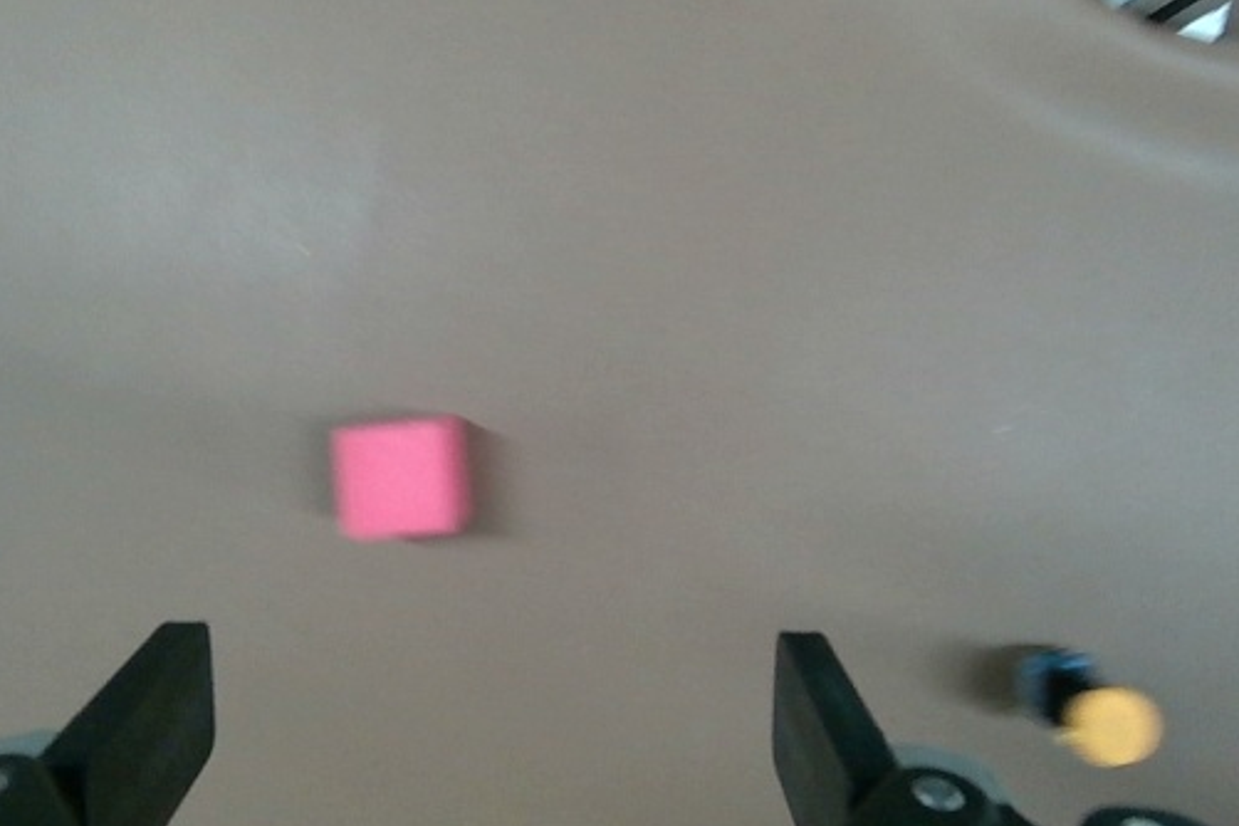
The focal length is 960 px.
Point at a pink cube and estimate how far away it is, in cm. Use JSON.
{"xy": [401, 473], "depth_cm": 52.2}
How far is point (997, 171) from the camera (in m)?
0.562
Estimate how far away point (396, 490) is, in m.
0.522
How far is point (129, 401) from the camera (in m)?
0.596
